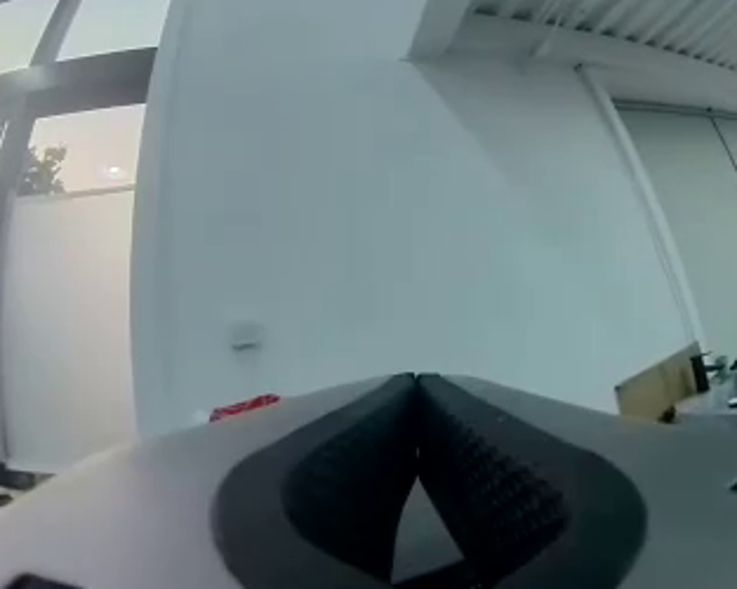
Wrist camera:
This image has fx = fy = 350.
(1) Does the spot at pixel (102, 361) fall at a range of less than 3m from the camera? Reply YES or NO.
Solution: YES.
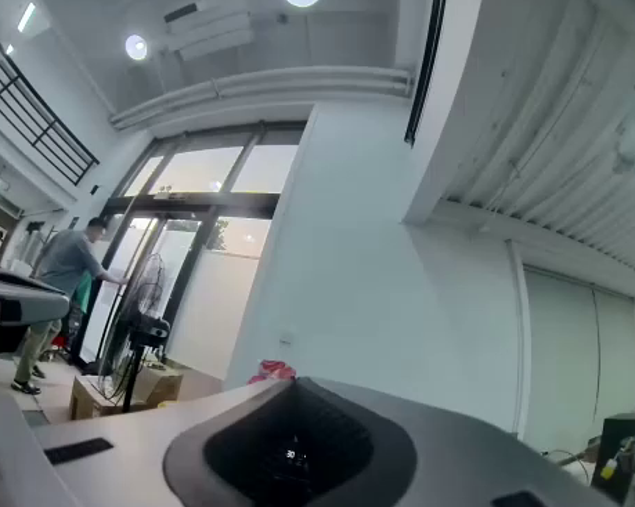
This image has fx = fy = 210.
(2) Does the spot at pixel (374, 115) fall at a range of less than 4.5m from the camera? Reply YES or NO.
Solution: YES.
